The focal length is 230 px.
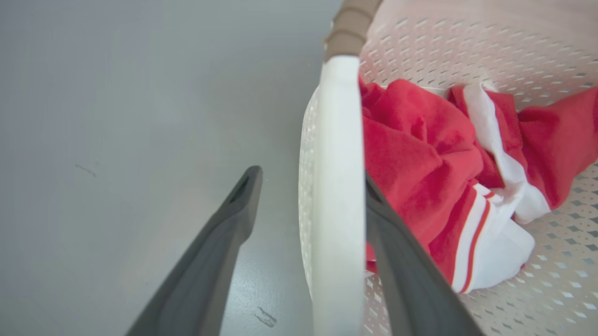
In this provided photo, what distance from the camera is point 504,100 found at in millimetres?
180

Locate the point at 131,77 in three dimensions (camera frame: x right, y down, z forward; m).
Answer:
(-0.177, -0.089, 0.237)

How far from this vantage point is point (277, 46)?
20.5 cm

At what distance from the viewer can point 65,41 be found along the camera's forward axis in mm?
304

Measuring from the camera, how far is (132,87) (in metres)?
0.23

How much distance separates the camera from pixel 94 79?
0.23 metres

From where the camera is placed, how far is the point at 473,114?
18.0 cm

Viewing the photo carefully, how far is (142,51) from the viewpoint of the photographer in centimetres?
24.2

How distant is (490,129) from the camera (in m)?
0.17

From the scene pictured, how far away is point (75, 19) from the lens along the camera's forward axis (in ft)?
1.01
